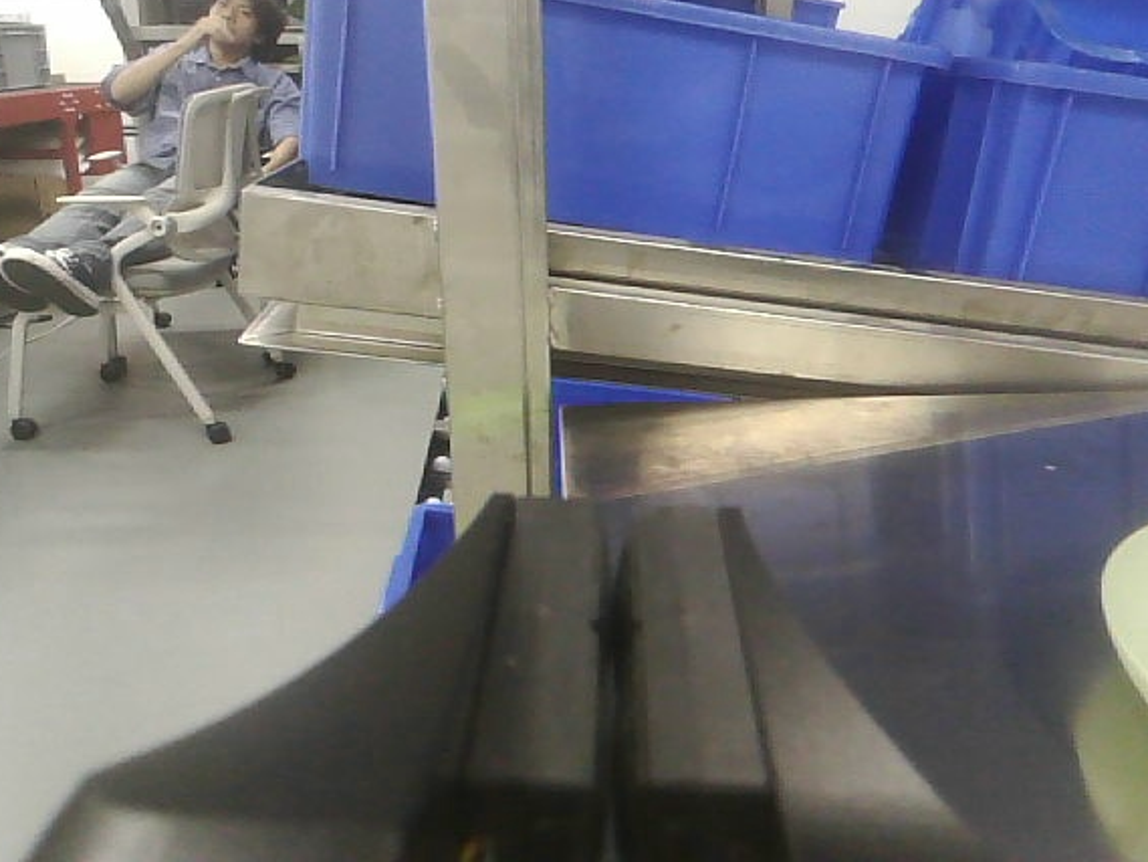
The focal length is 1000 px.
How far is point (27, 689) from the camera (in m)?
1.546
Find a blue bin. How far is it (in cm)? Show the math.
Position in the image: (1048, 174)
Edges: (1072, 287), (1099, 73)
Apparent size = sqrt((1099 - 1072)^2 + (287 - 73)^2) = 216 px
Physical size ≈ 14.6 cm
Depth = focal length * physical size / apparent size = 1000 * 14.6 / 216 = 67.6 cm
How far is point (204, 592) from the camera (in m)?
1.835
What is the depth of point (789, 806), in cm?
6.6
